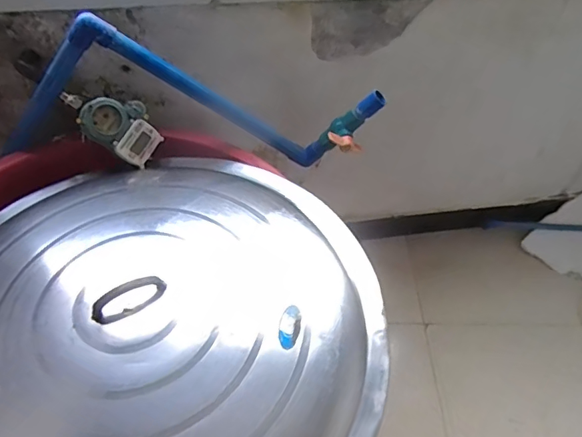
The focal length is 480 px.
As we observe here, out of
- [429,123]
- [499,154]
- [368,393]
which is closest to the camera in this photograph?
[368,393]

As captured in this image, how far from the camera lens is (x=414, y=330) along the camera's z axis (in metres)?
1.390

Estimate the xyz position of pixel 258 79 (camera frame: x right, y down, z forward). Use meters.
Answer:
(-0.069, -0.295, 1.019)

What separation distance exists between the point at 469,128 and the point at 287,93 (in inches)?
20.93

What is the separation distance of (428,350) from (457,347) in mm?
91

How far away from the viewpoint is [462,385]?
131.1cm

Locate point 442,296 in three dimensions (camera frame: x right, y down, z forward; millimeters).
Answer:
(463, 237, 1467)

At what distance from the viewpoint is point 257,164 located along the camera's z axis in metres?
1.022

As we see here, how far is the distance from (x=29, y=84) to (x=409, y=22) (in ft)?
2.522

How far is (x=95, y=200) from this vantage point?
864mm

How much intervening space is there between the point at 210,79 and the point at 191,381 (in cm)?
62.8

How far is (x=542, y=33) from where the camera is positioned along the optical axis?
3.545 ft

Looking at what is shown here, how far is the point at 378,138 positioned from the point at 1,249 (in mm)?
846

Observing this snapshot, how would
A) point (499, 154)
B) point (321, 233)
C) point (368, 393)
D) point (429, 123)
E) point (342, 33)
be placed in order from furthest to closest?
point (499, 154) → point (429, 123) → point (342, 33) → point (321, 233) → point (368, 393)

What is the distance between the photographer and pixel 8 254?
30.86 inches

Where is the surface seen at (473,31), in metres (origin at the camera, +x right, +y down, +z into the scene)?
(0.391, -0.399, 1.029)

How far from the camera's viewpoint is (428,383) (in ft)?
4.277

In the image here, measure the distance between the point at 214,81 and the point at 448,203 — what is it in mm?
826

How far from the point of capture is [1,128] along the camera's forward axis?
1019 mm

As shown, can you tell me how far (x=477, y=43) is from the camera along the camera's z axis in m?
1.058

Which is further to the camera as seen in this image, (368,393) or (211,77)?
(211,77)

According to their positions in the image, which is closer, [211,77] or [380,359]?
[380,359]

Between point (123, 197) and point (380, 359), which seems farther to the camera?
point (123, 197)
